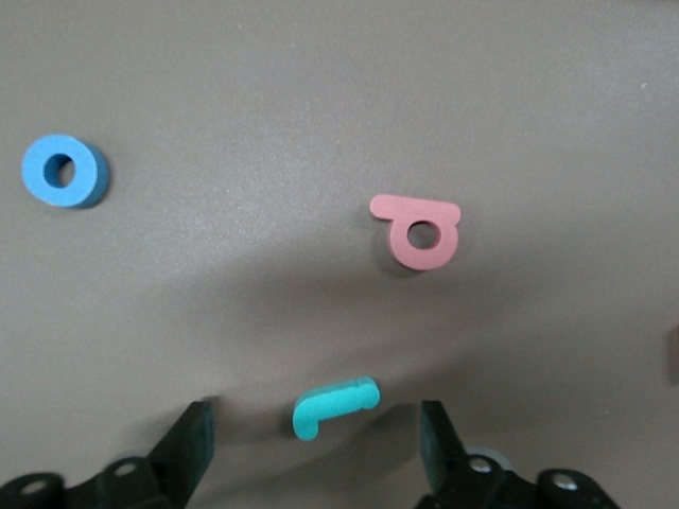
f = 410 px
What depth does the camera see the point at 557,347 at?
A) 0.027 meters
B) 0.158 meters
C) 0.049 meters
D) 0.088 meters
B)
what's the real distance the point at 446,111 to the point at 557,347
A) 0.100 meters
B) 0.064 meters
A)
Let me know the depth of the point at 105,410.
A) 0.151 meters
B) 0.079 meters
A)
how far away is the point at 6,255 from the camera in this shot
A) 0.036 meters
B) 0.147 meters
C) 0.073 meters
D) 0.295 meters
B)
